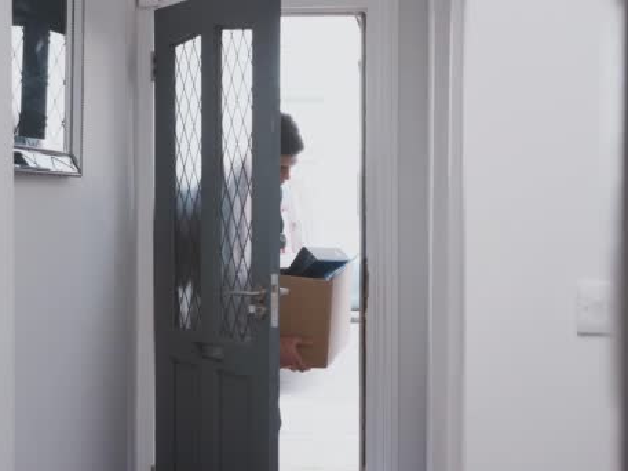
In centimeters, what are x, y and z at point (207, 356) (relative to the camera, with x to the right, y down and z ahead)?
(-37, 42, 250)

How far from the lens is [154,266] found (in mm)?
2591

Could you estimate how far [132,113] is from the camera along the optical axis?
8.53 ft

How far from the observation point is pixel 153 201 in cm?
263

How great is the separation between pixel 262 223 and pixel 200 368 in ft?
1.91

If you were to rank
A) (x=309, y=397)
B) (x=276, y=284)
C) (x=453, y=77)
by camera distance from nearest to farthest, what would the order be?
(x=453, y=77) → (x=276, y=284) → (x=309, y=397)

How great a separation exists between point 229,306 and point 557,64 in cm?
140

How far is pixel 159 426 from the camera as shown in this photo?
2634mm

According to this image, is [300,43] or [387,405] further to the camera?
[300,43]

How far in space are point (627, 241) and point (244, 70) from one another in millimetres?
2174

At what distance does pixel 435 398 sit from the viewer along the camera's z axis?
2152 millimetres

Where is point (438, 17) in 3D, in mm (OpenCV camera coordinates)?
(379, -666, 2235)

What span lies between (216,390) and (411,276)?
79 centimetres

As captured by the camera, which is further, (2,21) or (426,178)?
(426,178)

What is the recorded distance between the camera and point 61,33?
6.24 feet

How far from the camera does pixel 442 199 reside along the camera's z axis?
2133 millimetres

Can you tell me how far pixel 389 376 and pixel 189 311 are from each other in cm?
74

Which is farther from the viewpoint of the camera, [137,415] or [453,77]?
[137,415]

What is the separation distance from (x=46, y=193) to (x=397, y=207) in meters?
1.20

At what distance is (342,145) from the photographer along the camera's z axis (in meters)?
6.77

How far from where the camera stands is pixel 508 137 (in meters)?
1.39

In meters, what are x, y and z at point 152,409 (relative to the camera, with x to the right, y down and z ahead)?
(-0.60, 0.65, 2.68)

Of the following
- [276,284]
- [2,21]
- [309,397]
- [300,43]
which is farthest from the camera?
[300,43]
